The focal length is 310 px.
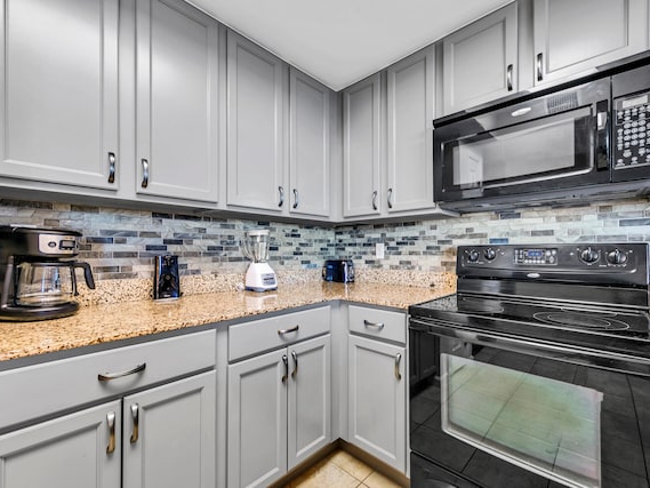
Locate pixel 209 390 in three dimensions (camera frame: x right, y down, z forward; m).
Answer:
(-0.45, 0.57, 1.22)

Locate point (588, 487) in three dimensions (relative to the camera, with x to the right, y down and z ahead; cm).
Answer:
(82, 76, 96)

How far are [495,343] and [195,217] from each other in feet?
5.36

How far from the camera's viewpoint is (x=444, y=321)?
1291mm

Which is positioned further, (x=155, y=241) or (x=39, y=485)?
(x=155, y=241)

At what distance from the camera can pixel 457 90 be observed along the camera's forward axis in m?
1.67

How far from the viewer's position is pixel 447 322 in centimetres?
128

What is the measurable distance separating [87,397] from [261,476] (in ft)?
2.77

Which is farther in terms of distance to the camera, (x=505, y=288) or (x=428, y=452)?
(x=505, y=288)

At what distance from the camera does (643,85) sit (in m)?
1.13

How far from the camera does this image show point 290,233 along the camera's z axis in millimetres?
2362

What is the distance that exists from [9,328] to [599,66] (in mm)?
2333

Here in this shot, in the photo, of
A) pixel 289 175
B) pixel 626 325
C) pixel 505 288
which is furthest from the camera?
pixel 289 175

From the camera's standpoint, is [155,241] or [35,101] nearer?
[35,101]

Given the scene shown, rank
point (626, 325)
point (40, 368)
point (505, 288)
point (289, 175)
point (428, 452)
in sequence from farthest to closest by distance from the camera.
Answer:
1. point (289, 175)
2. point (505, 288)
3. point (428, 452)
4. point (626, 325)
5. point (40, 368)

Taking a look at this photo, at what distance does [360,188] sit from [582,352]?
59.4 inches

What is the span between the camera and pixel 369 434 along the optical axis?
64.0 inches

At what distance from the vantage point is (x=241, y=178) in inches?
68.4

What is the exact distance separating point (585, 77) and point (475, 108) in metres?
0.42

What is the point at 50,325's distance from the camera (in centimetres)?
109

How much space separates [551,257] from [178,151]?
1.87 metres

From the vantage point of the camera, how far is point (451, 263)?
198 centimetres

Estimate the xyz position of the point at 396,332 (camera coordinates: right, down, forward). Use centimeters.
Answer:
(35, 42, 150)
